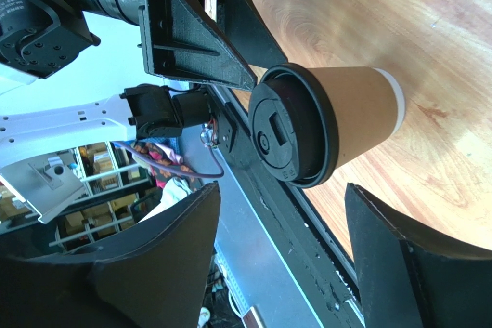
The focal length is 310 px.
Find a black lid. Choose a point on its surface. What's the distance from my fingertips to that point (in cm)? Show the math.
Where the fingertips would meet: pixel (281, 189), depth ≈ 14.9 cm
Black lid: pixel (291, 120), depth ≈ 18.8 cm
Ahead = object depth - fingertip depth = 18.8 - 14.9 = 3.9 cm
Right of the fingertips ≈ 0.6 cm
Down from the fingertips ≈ -3.7 cm
Distance = sqrt(ahead^2 + right^2 + down^2) = sqrt(3.9^2 + 0.6^2 + (-3.7)^2) = 5.4 cm
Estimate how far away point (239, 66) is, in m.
0.23
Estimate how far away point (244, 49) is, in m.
0.29
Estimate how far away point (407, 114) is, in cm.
24.3
